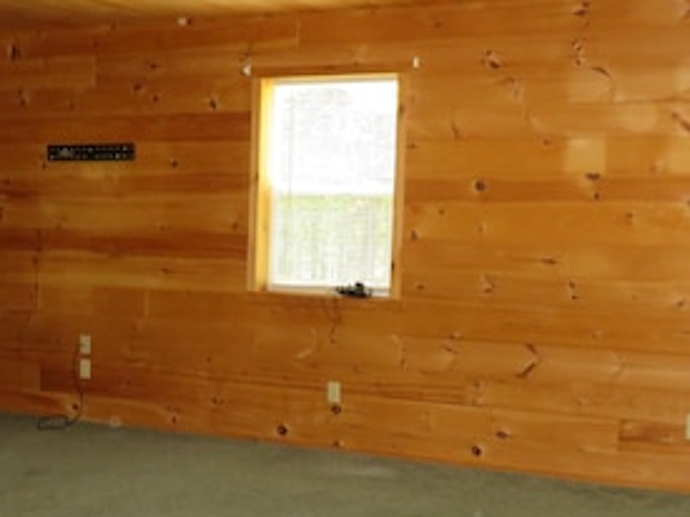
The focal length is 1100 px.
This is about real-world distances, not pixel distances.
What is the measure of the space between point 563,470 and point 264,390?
167cm

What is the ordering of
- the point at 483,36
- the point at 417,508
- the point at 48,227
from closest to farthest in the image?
1. the point at 417,508
2. the point at 483,36
3. the point at 48,227

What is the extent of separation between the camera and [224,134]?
6.12m

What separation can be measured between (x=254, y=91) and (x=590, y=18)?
179cm

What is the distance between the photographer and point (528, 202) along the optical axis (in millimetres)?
5420

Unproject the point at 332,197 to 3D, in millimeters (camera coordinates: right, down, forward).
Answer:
(-72, -324, 5970)

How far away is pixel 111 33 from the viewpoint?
6.39m

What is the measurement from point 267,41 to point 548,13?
1498mm

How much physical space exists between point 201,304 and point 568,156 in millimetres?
2160

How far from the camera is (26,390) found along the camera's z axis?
6.67 meters

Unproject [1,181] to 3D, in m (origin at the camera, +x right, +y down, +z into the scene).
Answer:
(-2.11, -0.47, 6.73)

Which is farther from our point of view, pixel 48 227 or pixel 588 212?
pixel 48 227

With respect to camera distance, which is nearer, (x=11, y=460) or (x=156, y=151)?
(x=11, y=460)

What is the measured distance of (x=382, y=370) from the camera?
226 inches

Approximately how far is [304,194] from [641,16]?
6.30 feet

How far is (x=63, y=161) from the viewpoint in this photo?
656cm

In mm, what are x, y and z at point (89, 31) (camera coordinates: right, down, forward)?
(-1487, -1308, 6455)

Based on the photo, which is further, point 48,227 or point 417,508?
point 48,227

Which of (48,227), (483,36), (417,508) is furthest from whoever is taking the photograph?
(48,227)

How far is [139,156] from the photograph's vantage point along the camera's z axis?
635cm

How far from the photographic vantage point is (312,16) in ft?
19.3

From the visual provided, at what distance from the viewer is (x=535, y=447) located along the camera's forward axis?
17.7ft

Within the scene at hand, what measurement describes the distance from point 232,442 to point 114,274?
4.16 feet
